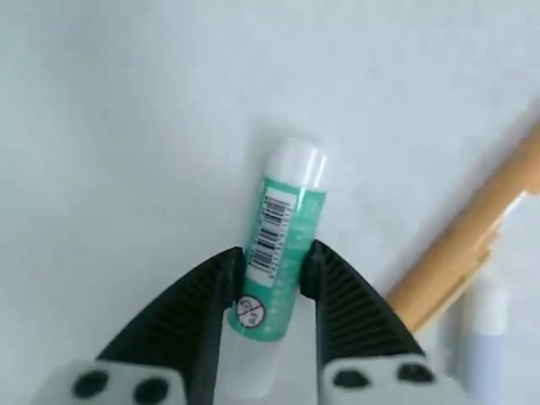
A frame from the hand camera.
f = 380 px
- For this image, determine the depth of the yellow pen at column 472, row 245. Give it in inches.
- 4.8 inches
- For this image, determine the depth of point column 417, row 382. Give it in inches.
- 3.0 inches
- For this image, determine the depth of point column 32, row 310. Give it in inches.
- 6.5 inches
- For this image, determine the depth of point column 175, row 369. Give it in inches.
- 3.2 inches
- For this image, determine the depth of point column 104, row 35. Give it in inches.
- 5.6 inches
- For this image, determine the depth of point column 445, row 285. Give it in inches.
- 4.9 inches
